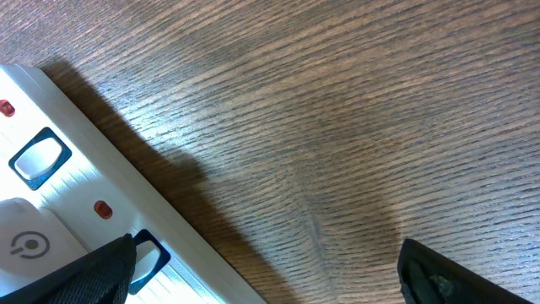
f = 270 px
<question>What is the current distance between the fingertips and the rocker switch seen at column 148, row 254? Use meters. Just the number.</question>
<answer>0.044</answer>
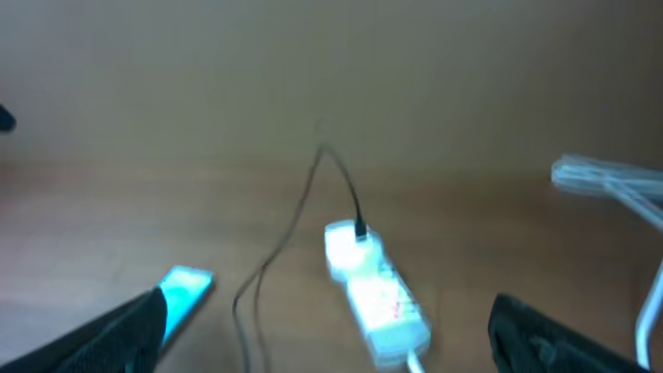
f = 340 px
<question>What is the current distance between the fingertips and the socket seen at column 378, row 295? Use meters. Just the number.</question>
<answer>0.313</answer>
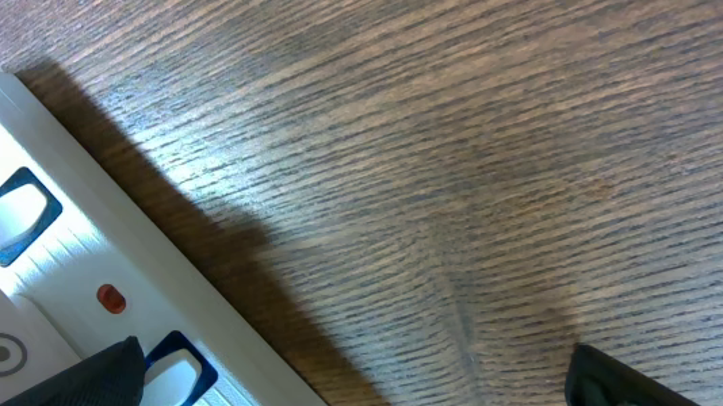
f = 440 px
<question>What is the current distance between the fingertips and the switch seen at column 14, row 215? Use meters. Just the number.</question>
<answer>0.089</answer>
